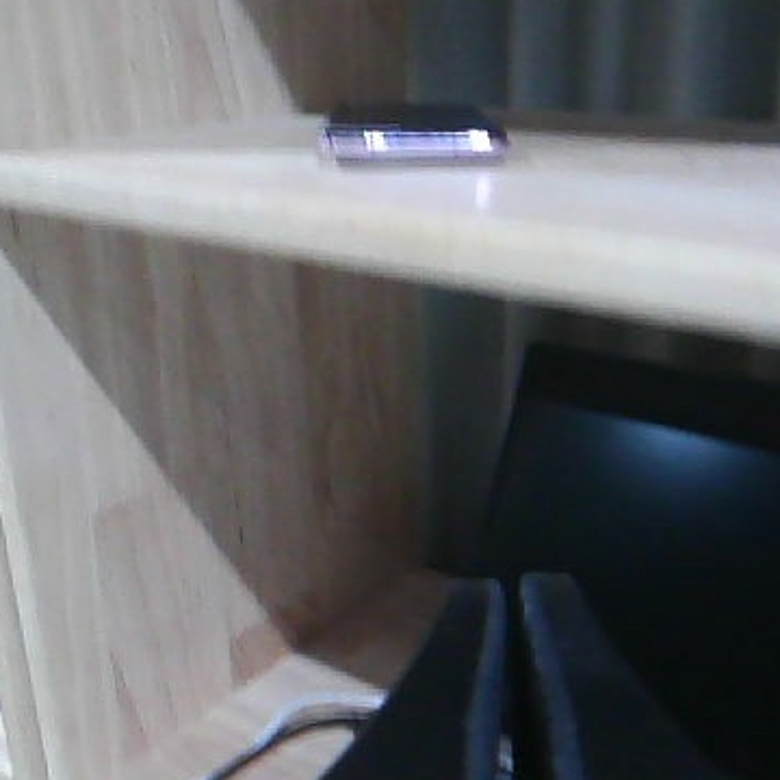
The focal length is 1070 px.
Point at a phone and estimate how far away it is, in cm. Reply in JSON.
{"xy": [399, 131], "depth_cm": 41.4}
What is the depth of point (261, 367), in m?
0.61
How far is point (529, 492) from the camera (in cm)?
61.0
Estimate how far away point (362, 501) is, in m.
0.71
